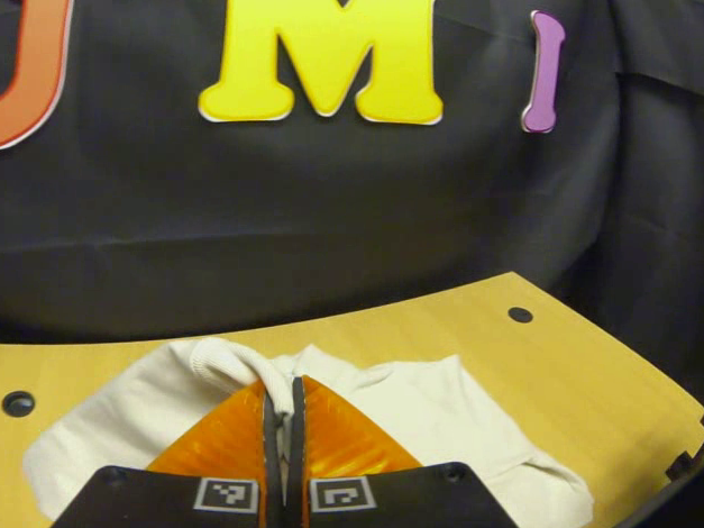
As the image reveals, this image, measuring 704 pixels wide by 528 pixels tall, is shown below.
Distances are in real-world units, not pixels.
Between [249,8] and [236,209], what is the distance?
286mm

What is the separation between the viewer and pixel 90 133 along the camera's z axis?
0.980 ft

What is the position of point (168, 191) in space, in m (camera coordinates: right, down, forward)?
(-0.214, -0.095, 0.375)

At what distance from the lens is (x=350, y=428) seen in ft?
0.34

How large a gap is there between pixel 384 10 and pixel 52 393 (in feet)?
2.31

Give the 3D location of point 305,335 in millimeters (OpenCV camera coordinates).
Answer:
(-65, 121, 521)

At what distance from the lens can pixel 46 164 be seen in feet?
0.94

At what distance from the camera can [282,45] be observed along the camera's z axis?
1.114 ft

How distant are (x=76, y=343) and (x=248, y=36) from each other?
21.16 inches

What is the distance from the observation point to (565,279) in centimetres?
91.8

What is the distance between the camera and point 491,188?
0.59m

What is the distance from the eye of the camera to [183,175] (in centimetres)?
37.4

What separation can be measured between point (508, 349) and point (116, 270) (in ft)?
1.94

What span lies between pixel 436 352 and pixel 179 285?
38.8 cm

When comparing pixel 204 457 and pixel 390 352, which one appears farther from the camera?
pixel 390 352

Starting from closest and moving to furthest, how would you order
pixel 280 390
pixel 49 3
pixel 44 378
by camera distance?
1. pixel 280 390
2. pixel 49 3
3. pixel 44 378

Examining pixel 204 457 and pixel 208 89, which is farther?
pixel 208 89

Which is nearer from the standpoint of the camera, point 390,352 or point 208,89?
point 208,89

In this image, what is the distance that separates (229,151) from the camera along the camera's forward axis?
383mm

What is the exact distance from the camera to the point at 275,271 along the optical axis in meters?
0.49

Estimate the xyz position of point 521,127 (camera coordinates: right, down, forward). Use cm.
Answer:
(31.7, -26.4, 55.3)

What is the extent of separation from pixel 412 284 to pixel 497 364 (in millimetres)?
220

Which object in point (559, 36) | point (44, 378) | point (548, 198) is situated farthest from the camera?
point (548, 198)
